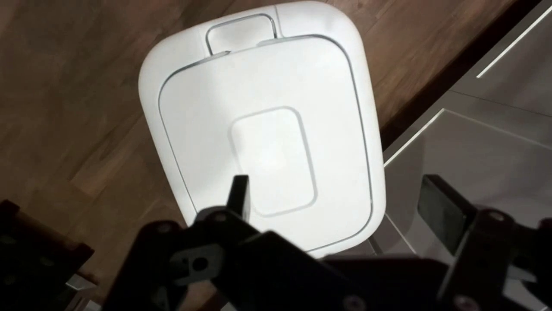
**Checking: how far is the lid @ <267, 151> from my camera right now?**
44.8 cm.

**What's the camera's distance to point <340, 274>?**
7.9 cm.

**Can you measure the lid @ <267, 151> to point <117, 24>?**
73.3 cm.

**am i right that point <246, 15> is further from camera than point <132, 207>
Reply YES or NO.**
NO.

